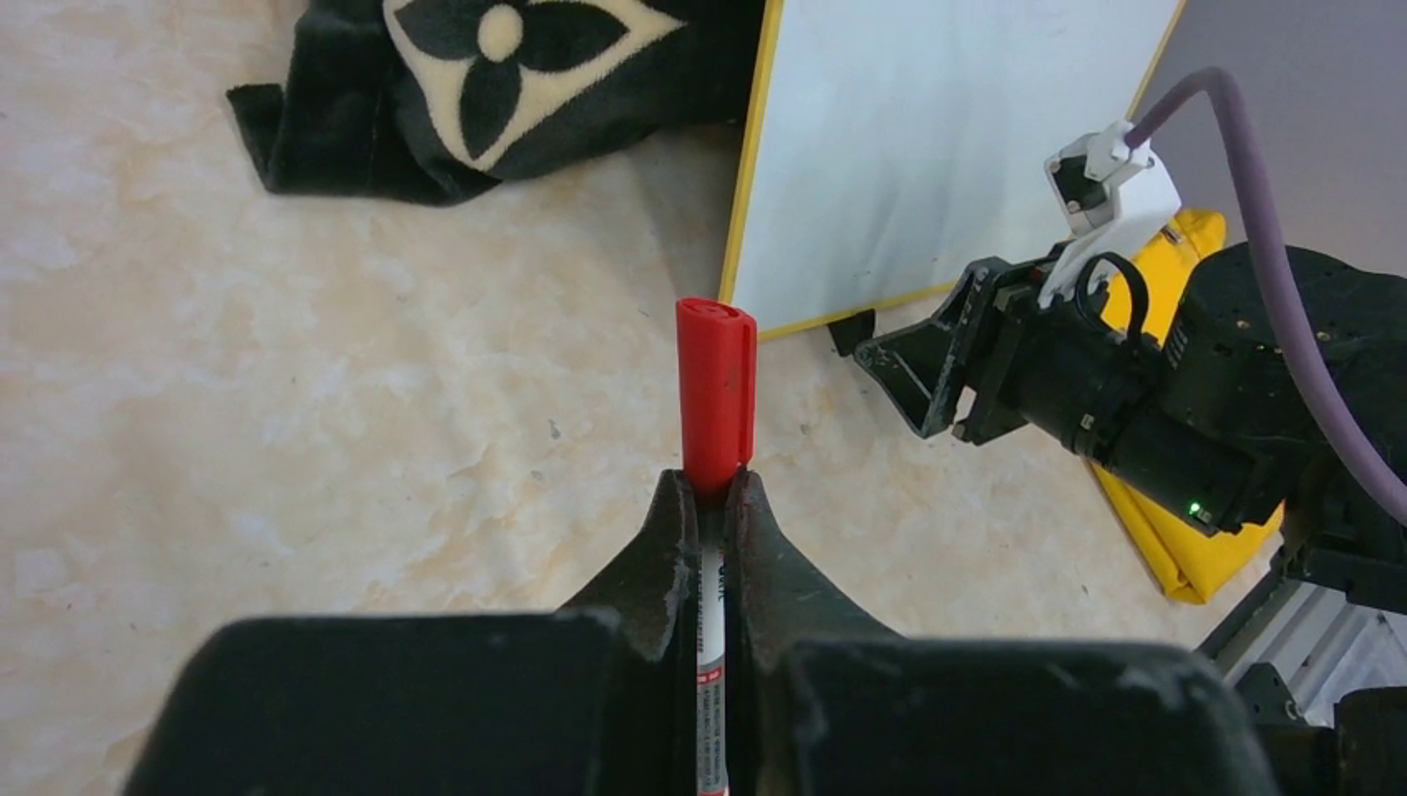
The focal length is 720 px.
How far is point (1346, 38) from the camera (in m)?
0.573
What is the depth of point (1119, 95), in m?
0.490
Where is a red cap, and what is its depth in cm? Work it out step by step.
Position in the image: (715, 327)
Endpoints: (681, 401), (754, 401)
Size in pixels = 754 - 681 = 73 px
Real size ≈ 1.3 cm
Depth = focal length · real size / size in pixels = 720 · 1.3 / 73 = 12.8 cm
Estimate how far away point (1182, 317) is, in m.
0.261
